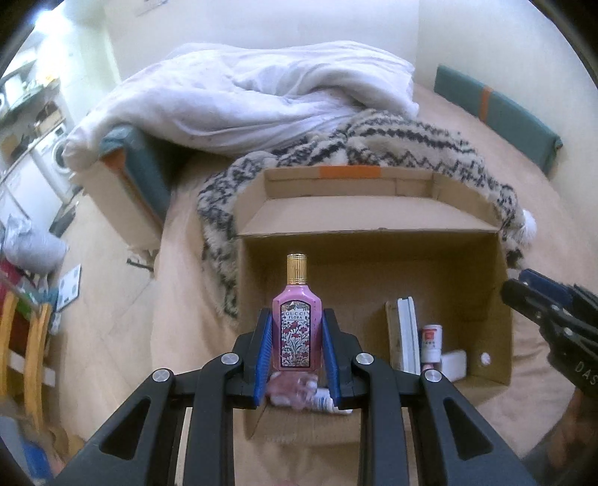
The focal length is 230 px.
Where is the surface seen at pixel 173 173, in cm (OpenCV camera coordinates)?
(-31.0, -20.5, 49.9)

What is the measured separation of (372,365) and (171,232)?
456 mm

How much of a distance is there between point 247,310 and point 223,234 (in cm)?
14.6

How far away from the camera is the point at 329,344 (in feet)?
0.286

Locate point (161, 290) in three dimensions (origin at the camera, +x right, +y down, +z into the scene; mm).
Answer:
(-231, 62, 344)

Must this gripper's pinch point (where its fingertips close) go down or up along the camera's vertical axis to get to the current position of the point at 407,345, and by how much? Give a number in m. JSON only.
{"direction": "down", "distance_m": 0.065}

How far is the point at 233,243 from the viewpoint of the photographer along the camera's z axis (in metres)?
0.298

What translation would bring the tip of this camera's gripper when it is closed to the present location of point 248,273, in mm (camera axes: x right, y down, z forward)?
(-44, -17, 78)

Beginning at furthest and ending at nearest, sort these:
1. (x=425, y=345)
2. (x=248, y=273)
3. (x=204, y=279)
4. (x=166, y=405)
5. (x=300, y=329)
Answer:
(x=204, y=279)
(x=425, y=345)
(x=248, y=273)
(x=300, y=329)
(x=166, y=405)

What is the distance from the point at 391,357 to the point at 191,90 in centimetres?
55.1

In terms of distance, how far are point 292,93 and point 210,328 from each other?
61.0 cm

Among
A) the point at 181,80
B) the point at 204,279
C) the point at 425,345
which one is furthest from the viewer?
the point at 181,80

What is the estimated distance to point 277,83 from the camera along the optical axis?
1.762ft

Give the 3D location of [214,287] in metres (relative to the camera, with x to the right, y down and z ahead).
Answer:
(-0.116, 0.047, 0.310)

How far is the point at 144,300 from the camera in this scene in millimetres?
848

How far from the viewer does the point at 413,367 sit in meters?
0.208

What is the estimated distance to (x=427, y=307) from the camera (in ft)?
0.875

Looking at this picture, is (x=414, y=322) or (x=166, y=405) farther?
(x=414, y=322)

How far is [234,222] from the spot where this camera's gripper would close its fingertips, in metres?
0.105

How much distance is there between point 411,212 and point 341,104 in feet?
1.523

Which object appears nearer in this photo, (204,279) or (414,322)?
(414,322)

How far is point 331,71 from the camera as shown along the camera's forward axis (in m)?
0.467

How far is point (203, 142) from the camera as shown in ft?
1.350

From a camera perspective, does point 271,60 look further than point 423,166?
Yes

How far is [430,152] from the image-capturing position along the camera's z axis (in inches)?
14.62

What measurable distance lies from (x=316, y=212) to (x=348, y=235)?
63 millimetres

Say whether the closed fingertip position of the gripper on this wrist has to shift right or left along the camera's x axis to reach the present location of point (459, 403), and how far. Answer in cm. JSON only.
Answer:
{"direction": "right", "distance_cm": 5.1}
